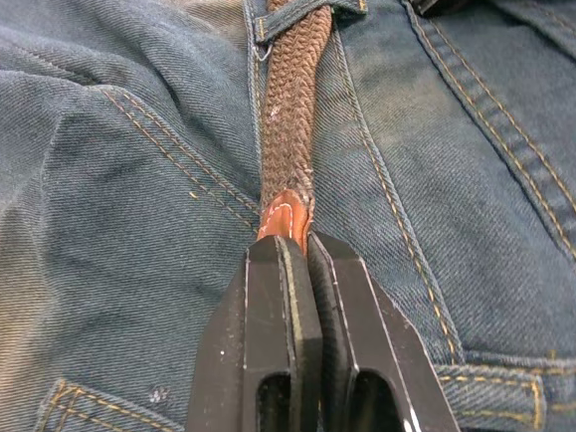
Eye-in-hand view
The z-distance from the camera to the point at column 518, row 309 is 9 cm.
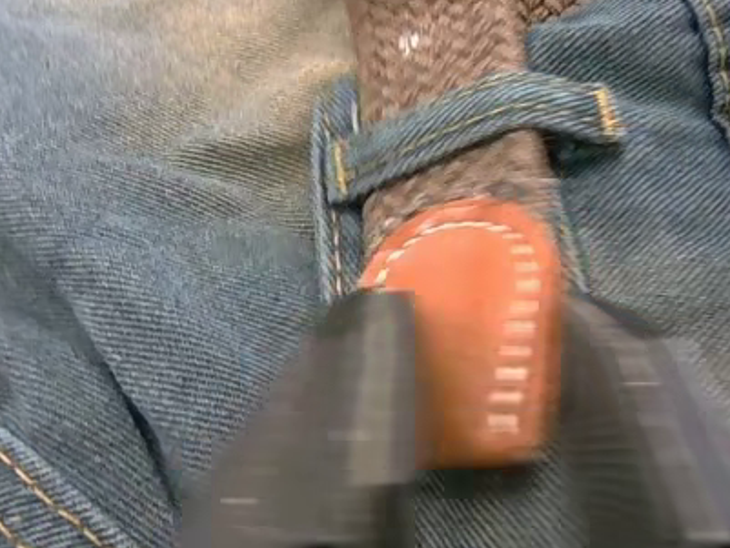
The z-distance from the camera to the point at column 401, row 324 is 8 cm.
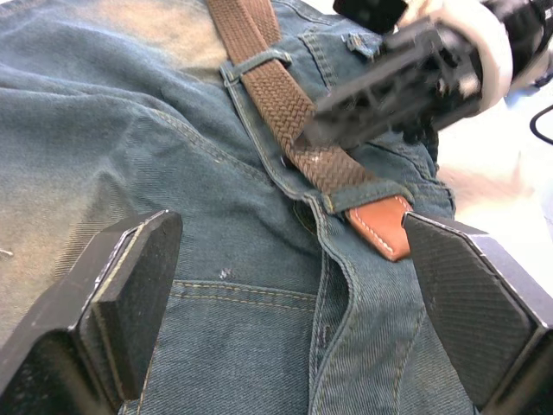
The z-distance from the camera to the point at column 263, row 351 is 16 cm.
